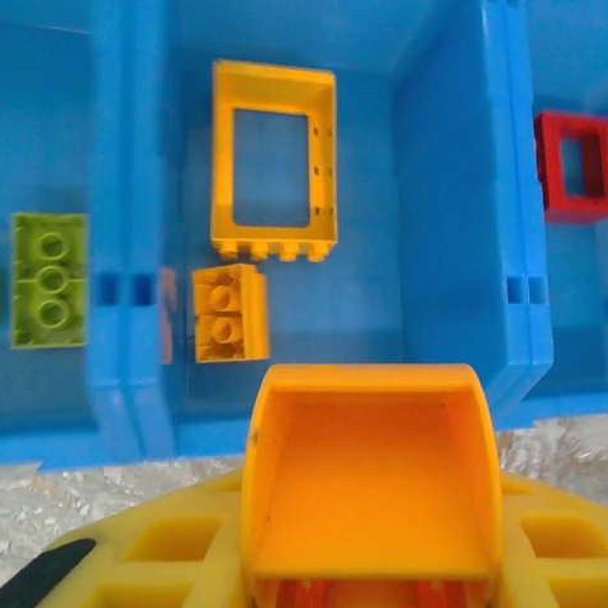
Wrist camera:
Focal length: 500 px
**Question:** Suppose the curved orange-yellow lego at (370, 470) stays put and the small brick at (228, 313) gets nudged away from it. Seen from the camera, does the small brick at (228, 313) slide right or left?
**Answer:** left

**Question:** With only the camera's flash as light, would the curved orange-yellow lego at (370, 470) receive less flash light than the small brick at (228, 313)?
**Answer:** no

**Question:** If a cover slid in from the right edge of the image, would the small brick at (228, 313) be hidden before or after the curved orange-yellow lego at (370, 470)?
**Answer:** after

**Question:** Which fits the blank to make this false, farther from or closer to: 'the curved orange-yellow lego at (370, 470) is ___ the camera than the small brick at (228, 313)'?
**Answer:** farther from

